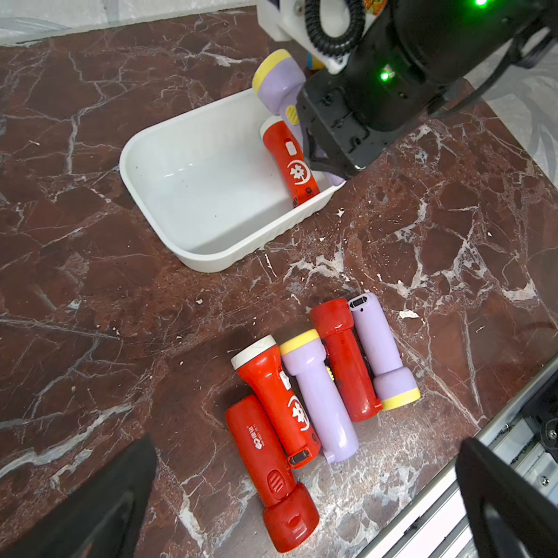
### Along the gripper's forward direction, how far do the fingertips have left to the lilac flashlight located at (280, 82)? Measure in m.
The lilac flashlight located at (280, 82) lies ahead of the gripper tips, along the gripper axis, by 0.271 m.

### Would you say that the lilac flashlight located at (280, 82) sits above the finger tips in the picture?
Yes.

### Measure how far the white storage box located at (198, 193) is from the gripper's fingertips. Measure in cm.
Straight-line range from the fingertips to the white storage box located at (198, 193): 36.1 cm.

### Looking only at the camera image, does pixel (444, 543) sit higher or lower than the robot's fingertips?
In the camera image, pixel (444, 543) appears lower than the robot's fingertips.

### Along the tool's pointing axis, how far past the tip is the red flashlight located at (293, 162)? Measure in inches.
The forward distance from the fingertips along the tool axis to the red flashlight located at (293, 162) is 14.2 in.

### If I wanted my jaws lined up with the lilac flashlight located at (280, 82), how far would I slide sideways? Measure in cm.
The lateral offset of the lilac flashlight located at (280, 82) from the gripper fingertips is 2.2 cm to the left.

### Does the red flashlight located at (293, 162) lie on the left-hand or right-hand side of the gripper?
Relative to the gripper, the red flashlight located at (293, 162) is on the left.

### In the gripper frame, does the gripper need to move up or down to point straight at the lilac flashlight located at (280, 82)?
For pointing at the lilac flashlight located at (280, 82), the required vertical shift in the tool frame is up.

